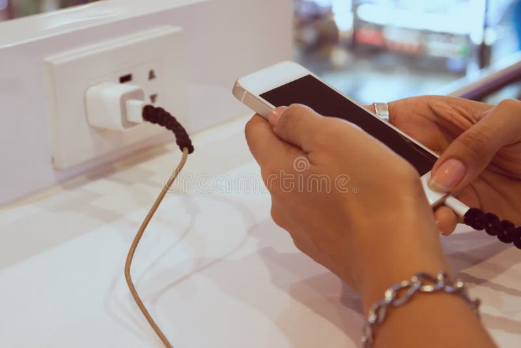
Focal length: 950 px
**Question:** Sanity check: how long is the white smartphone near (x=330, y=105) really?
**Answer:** 11.6 centimeters

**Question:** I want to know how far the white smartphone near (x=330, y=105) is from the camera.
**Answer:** 48.7 centimeters

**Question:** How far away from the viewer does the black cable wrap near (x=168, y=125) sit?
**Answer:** 51.0 centimeters

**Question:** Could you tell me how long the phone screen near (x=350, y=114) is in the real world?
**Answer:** 8.6 centimeters

